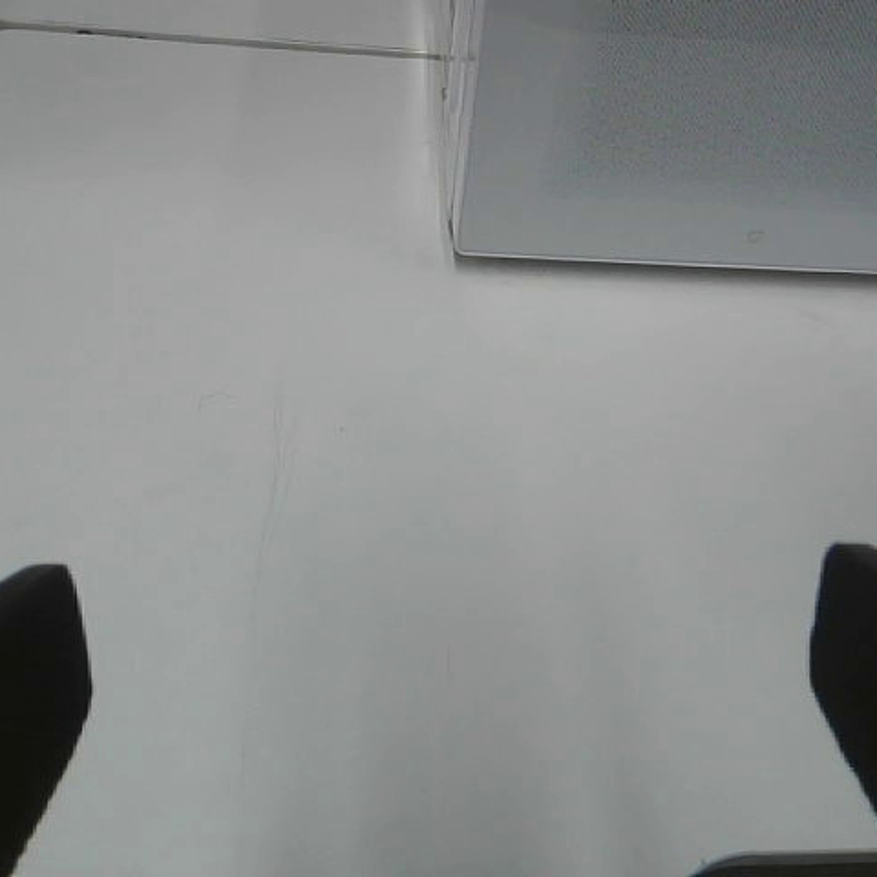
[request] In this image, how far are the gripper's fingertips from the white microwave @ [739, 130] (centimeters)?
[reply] It measures 41.9cm.
